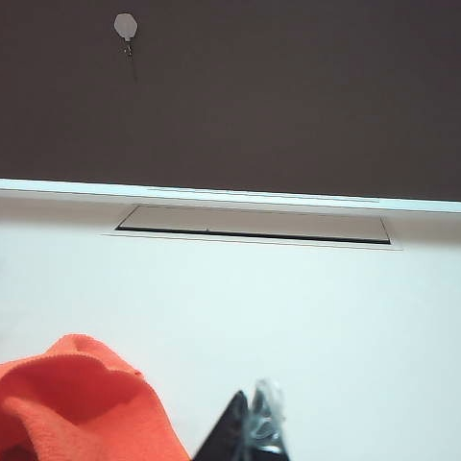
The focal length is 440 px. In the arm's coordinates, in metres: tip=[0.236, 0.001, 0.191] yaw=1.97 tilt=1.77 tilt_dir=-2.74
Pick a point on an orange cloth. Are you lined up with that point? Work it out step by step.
Orange cloth: pixel (70, 402)
Where the gripper would land if lowered vertically: below the image
Offset right in the image ≈ -0.128 m
Offset up in the image ≈ 0.140 m
Image right, in the arm's axes = (cos(yaw), sin(yaw)) = (cos(1.97), sin(1.97)) = (-0.389, 0.921)
Image up, in the arm's axes = (-sin(yaw), cos(yaw)) = (-0.921, -0.389)
Move = offset right · image right + offset up · image up = -0.128 · (-0.389, 0.921) + 0.140 · (-0.921, -0.389) = (-0.079, -0.172) m
New position = tip + move = (0.236, 0.001) + (-0.079, -0.172) = (0.157, -0.171) m
Length of the move = √((-0.079)² + (-0.172)²) = 0.189 m
Lined up (within 0.02 m)? 0.189 ≥ 0.02, so no
